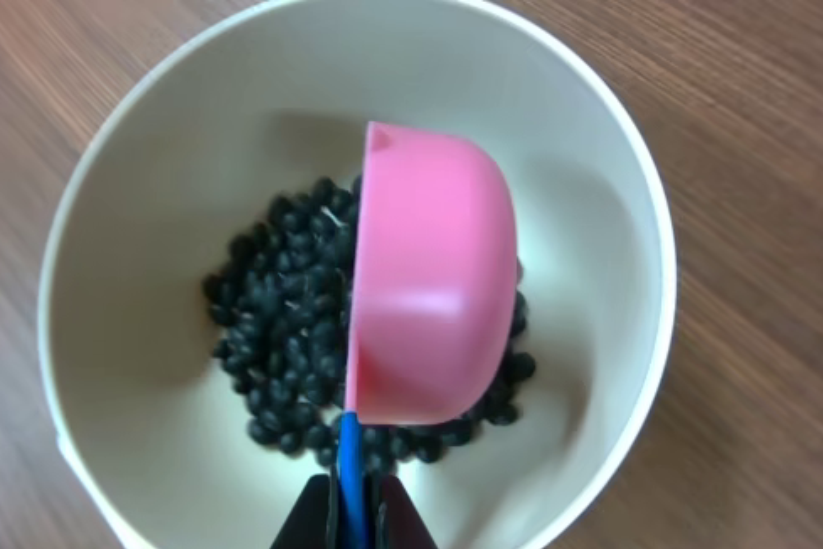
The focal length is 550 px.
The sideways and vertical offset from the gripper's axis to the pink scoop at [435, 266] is 1.5cm to the right and 3.3cm up.
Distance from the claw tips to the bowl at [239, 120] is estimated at 14.0cm.
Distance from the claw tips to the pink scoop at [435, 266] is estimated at 4.6cm.
